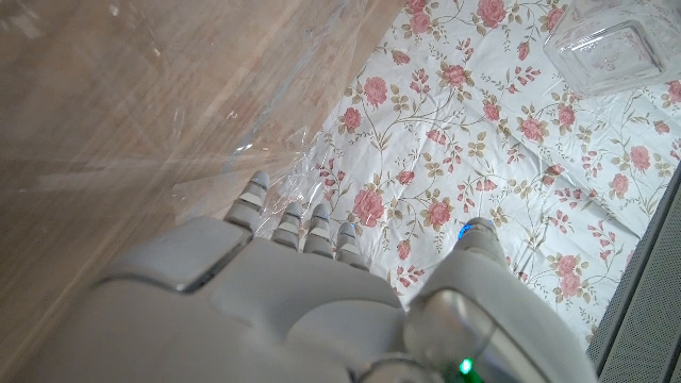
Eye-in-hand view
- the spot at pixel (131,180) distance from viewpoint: 16.9 cm
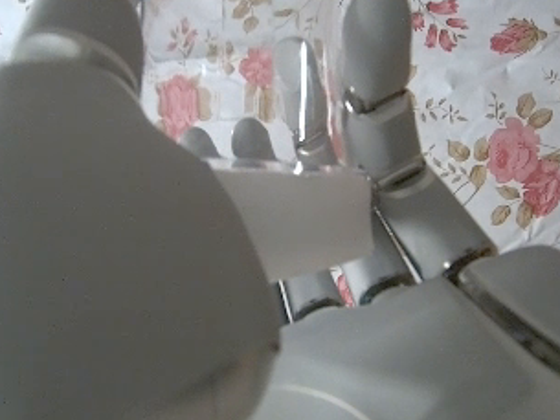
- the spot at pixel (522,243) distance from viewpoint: 45.3 cm
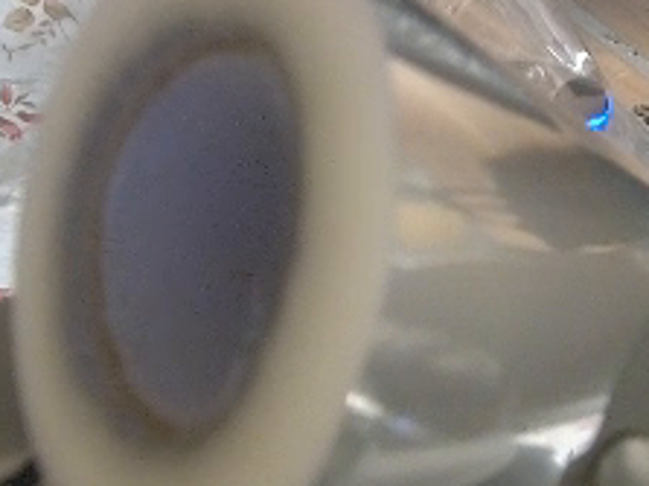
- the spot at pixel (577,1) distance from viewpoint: 50.1 cm
